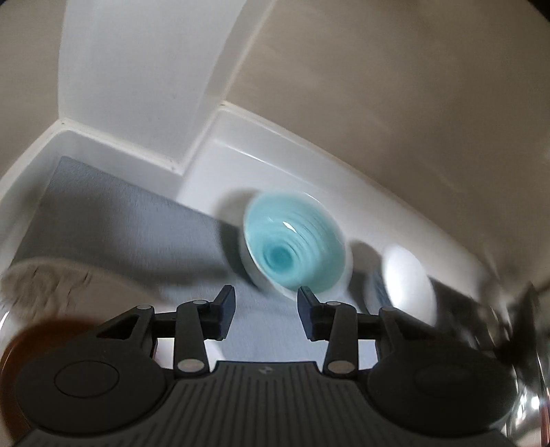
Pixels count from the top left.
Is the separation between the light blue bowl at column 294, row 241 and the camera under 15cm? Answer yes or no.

No.

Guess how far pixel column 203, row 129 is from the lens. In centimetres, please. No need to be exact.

28cm.

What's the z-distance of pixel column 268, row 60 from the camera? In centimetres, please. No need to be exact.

27cm.

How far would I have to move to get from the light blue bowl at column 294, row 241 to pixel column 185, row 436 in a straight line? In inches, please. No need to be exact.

10in.

